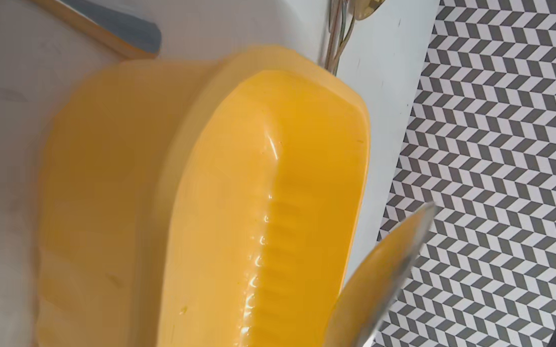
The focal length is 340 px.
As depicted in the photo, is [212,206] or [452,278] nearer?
[212,206]

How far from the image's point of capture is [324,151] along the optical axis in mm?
215

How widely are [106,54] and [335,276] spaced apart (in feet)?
0.559

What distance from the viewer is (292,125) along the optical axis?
0.706ft

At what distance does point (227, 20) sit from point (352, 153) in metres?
0.096

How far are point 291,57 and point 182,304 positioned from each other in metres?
0.142

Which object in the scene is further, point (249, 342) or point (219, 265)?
point (249, 342)

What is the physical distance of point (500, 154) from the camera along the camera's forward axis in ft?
1.991

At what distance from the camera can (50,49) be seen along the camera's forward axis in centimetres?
12.2

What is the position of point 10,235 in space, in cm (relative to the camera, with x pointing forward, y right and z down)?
(11.9, -8.8, 2.0)

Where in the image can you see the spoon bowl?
(377, 294)

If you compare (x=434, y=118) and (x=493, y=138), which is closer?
(x=493, y=138)

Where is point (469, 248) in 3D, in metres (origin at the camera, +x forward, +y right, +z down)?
(0.614, 0.371, 0.136)

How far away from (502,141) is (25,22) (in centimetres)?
70.0

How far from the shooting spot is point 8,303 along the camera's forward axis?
0.399ft

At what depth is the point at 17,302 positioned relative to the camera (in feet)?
0.406

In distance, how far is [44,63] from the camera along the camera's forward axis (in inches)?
4.77

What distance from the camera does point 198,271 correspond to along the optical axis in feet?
0.663
